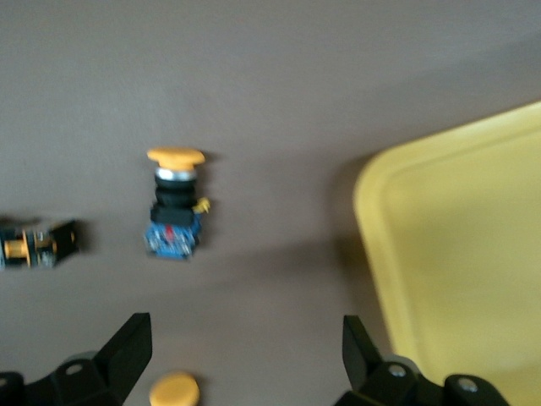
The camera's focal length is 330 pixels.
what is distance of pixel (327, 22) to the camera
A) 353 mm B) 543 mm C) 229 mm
C)
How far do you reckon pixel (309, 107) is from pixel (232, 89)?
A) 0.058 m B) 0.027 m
A)
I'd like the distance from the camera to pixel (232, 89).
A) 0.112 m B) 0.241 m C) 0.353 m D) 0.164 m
B)
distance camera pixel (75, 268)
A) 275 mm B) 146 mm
A)
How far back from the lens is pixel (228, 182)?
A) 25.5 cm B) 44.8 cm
A)
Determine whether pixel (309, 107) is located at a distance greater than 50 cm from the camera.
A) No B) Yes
A)
